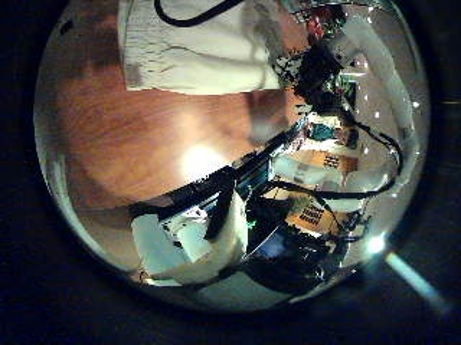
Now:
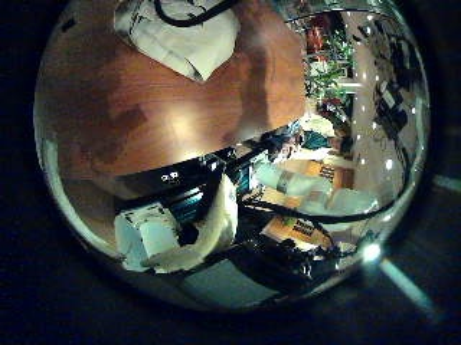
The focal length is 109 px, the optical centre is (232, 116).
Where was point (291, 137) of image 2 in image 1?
[300, 131]
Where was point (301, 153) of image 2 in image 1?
[310, 144]
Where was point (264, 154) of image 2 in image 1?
[280, 148]
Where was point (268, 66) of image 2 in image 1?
hidden
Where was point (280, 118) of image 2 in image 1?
[295, 115]
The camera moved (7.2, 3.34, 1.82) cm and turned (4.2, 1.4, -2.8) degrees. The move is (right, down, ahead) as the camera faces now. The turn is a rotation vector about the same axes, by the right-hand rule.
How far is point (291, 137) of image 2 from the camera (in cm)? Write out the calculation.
In image 1: (300, 131)
Lens distortion: too large to triangulate
Depth by eye: about 81.9 cm
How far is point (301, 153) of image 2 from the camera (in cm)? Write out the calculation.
In image 1: (310, 144)
Lens distortion: too large to triangulate
Depth by eye: about 106.5 cm
